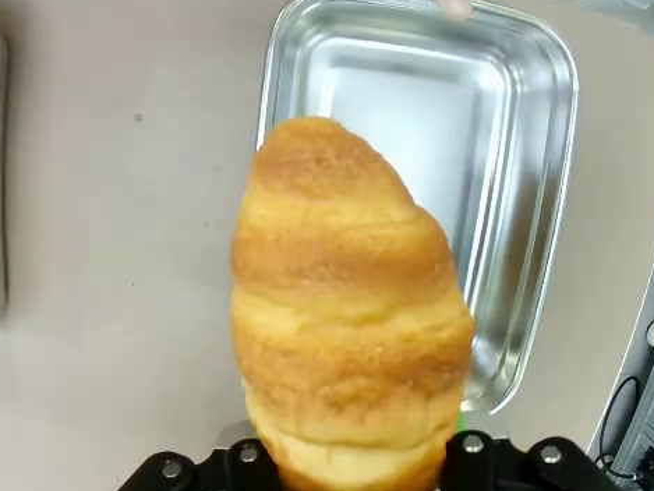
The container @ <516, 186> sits nine inches from the camera.
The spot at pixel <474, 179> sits ten inches from the camera.
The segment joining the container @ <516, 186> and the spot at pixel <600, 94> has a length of three inches.
